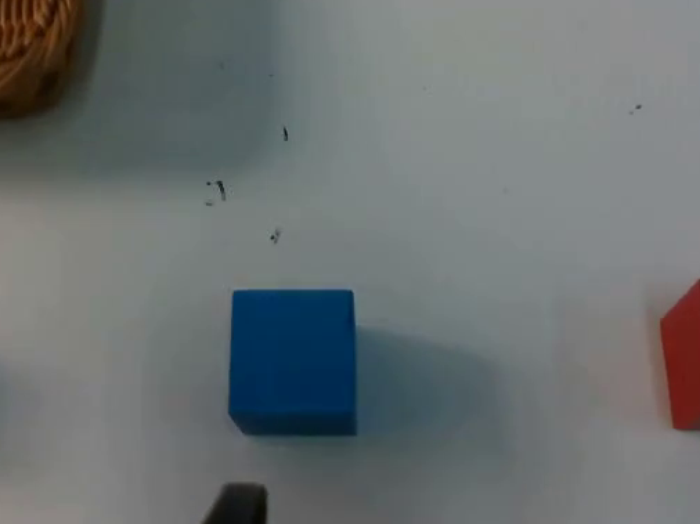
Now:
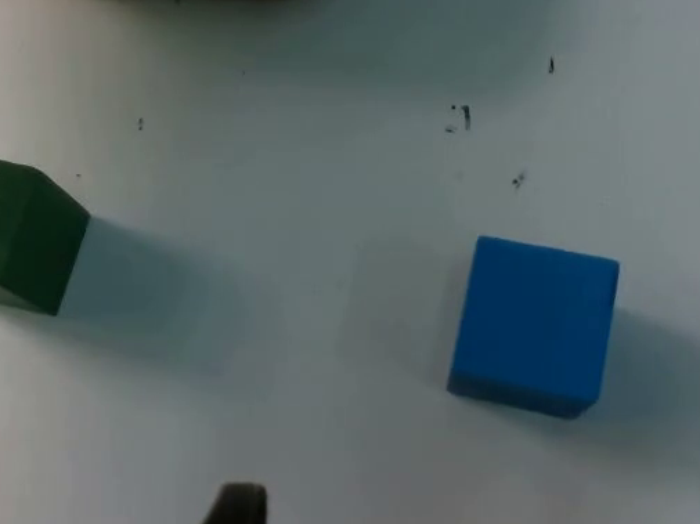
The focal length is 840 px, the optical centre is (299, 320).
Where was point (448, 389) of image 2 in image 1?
[242, 432]
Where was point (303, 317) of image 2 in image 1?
[106, 396]
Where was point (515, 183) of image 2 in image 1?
[272, 238]
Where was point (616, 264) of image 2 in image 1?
[350, 293]
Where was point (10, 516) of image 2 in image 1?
out of view
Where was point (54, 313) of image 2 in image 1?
out of view
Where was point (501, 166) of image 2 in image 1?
[258, 227]
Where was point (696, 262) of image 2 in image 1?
[432, 276]
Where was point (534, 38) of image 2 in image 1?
[265, 113]
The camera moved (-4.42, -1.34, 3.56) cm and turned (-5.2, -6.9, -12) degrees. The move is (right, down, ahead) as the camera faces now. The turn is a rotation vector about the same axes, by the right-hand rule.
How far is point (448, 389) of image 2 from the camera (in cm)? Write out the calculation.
Same point in image 1: (242, 432)
Lens distortion: small
Without the rotation = (242, 432) rotated by (5.2, 6.9, 12) degrees = (329, 352)
Disparity in x = 329 − 448 = -119 px
Pixels from centre = 329 − 299 = 30 px
Depth = (focal length × move right − pixels from centre × move ahead) ÷ disparity = (840 × (-4.42) − 30 × 3.56) ÷ (-119) = (-3712.8 − 106.8) ÷ (-119) = -3819.6 ÷ (-119) = 32.1 cm
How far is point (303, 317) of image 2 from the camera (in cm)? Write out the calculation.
Same point in image 1: (106, 396)
Lens distortion: small
Without the rotation = (106, 396) rotated by (5.2, 6.9, 12) degrees = (206, 289)
Disparity in x = 206 − 303 = -97 px
Pixels from centre = 206 − 299 = -93 px
Depth = (focal length × move right − pixels from centre × move ahead) ÷ disparity = (840 × (-4.42) − (-93) × 3.56) ÷ (-97) = (-3712.8 − (-331.08)) ÷ (-97) = -3381.72 ÷ (-97) = 34.9 cm
